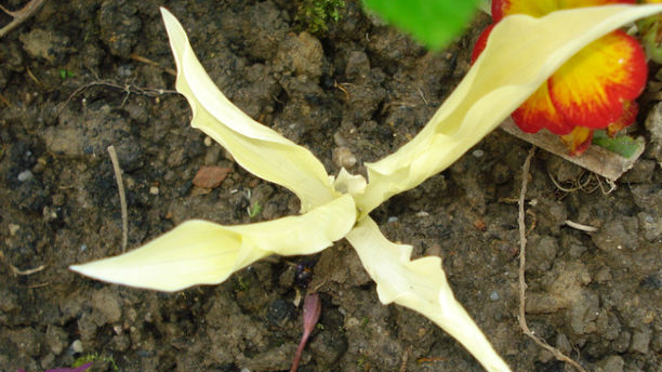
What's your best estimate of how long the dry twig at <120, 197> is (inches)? Around 1.4 inches.
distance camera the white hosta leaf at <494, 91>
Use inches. Around 9.7 inches.
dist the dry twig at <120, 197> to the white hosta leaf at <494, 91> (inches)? Around 5.3 inches.
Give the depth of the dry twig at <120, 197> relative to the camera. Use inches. Around 12.4 inches.
